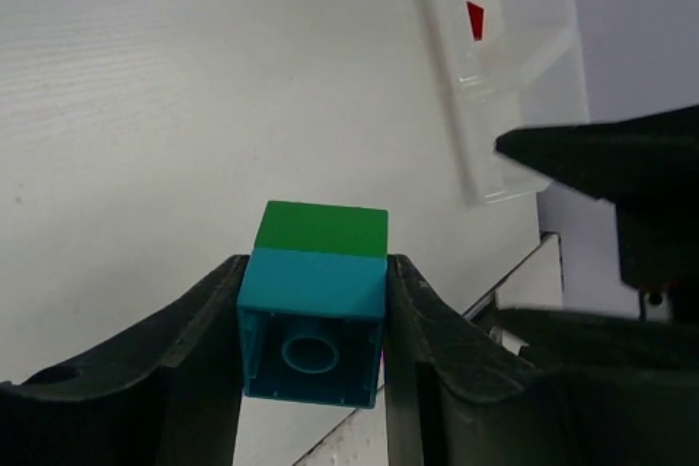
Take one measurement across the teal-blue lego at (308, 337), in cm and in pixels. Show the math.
Physical size ≈ 3.6 cm
Edges: (304, 400), (315, 254)
Size in the image = √((315 − 304)² + (400 − 254)²) = 146 px
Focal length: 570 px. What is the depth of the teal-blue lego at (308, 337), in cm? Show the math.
Distance from the camera = focal length × physical size / size in the image = 570 × 3.6 / 146 = 14.1 cm
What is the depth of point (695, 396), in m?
0.03
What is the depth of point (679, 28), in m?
0.62
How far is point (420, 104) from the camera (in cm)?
53.5
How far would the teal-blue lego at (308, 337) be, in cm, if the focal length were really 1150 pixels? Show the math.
Distance from the camera = focal length × physical size / size in the image = 1150 × 3.6 / 146 = 28.4 cm
